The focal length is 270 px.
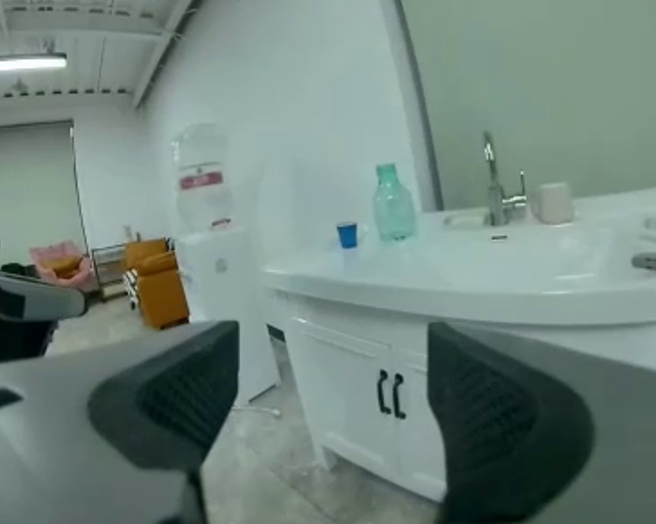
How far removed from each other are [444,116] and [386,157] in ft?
0.869

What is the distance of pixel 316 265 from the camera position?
0.688m

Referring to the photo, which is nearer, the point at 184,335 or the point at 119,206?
the point at 184,335

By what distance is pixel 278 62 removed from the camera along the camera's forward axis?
3.689 feet

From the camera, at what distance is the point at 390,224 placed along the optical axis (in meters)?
0.840

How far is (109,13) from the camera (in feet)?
4.554

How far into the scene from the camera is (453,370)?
0.285 feet

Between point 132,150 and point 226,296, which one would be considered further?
point 132,150

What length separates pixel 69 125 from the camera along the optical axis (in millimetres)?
2717

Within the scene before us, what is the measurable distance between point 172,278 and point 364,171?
1745 millimetres

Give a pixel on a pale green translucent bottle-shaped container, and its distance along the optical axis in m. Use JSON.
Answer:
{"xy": [391, 202], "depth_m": 0.815}

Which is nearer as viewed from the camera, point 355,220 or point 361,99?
point 361,99

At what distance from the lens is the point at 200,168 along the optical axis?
3.583 feet

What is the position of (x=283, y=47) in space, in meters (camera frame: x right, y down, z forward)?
(-0.223, -1.055, 1.065)

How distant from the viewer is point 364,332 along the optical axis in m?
0.577

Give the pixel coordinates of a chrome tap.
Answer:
[496,173]

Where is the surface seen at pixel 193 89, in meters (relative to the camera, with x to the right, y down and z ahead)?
(-1.196, -1.453, 1.885)

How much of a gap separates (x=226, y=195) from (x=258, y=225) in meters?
0.473

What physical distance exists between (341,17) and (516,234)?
1.031 meters

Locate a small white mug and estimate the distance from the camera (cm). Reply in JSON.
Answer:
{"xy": [554, 202], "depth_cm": 56.0}
